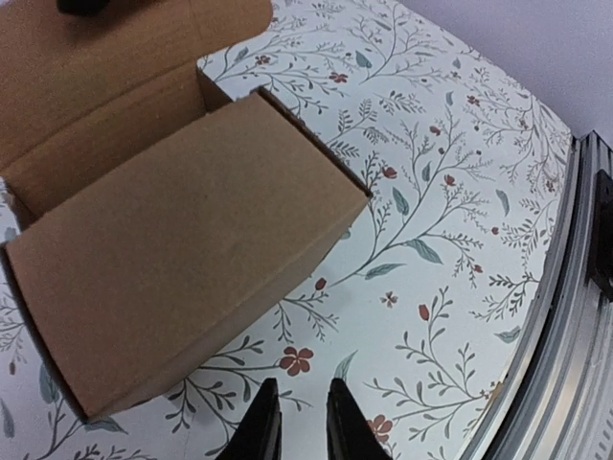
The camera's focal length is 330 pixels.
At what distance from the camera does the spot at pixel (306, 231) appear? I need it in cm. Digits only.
9.4
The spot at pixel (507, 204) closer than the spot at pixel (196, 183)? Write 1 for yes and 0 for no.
0
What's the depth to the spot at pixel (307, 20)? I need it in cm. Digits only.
34.2
